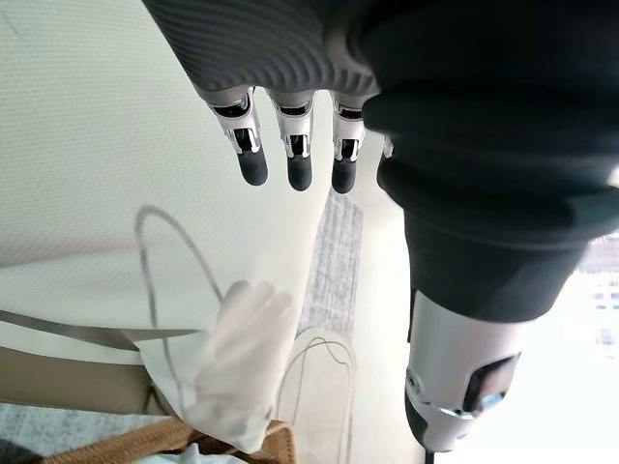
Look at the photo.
distance from camera to point 348,444? I need it in mm. Roughly is fine. -> ~1066 mm
Compute the depth of point 53,21 in camera coordinates. I need it in mm. Roughly is fine. -> ~145 mm
what depth is point 334,238 at
I need it in mm. Roughly is fine. -> ~1129 mm
Is point 308,37 farther from the camera than point 143,390? -> no
Depth reading at point 297,78? I need it in mm. Roughly is fine. -> ~76 mm
